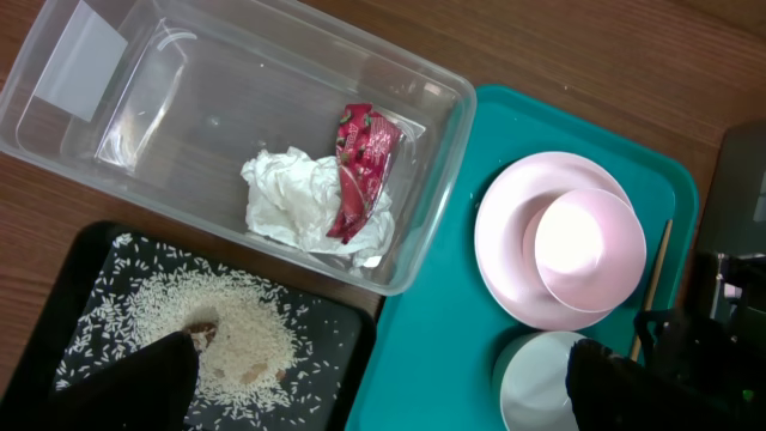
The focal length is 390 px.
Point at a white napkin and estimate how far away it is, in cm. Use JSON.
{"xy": [293, 199], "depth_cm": 34.0}
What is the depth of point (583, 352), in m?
0.089
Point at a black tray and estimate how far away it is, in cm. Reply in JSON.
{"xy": [89, 263], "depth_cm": 35.3}
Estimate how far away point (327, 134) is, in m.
0.390
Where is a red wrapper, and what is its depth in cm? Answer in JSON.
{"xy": [368, 133], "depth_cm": 35.9}
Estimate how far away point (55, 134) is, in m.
0.320
